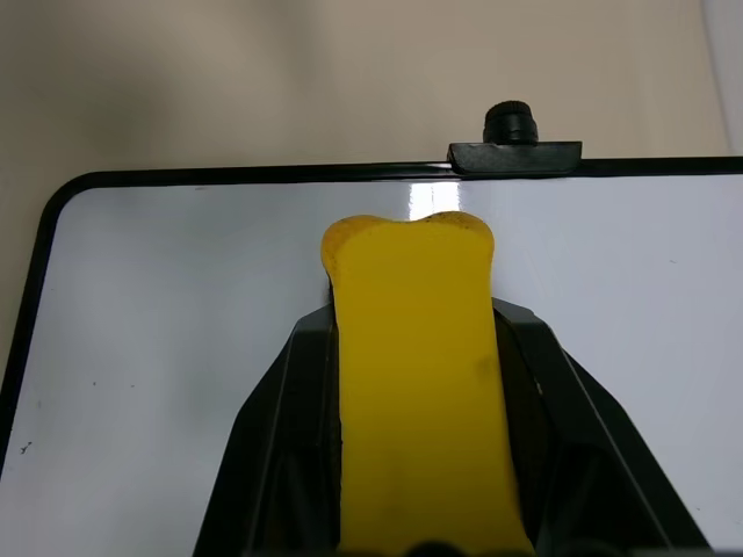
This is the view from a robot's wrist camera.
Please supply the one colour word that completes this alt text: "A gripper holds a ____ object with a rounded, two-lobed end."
Yellow

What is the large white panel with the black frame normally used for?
Writing and drawing with markers

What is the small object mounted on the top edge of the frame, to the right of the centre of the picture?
It is a black knob on a black bracket.

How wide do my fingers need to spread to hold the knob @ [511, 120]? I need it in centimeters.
About 1.3 cm

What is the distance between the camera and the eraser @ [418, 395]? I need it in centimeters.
About 7.7 cm

